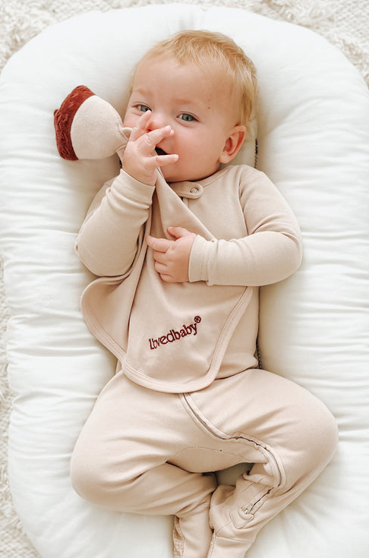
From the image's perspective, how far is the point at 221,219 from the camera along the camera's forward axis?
1142 millimetres

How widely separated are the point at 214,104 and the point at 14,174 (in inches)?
13.9

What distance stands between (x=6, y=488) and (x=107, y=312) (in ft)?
1.26

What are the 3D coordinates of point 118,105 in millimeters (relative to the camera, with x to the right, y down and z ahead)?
(-114, -301, 1230)

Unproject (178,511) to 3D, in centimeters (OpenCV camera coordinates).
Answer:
(-1, 38, 112)

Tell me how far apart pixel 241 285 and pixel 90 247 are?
0.25m

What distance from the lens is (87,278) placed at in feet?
3.89

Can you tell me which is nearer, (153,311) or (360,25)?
(153,311)

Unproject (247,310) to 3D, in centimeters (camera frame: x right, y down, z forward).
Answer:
(11, 5, 116)

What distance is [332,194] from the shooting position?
3.87ft

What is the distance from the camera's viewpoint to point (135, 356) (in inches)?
44.1

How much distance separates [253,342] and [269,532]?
321 mm

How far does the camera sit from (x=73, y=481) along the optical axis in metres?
1.07

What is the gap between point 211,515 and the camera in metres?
1.11

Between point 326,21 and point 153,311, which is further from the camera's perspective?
point 326,21

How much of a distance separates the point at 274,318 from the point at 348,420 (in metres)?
0.21

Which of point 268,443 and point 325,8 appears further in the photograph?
point 325,8

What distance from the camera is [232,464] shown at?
3.72 feet

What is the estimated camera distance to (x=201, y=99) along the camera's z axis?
42.8 inches

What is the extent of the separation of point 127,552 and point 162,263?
0.47 m

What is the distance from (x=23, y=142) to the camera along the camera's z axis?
118 cm
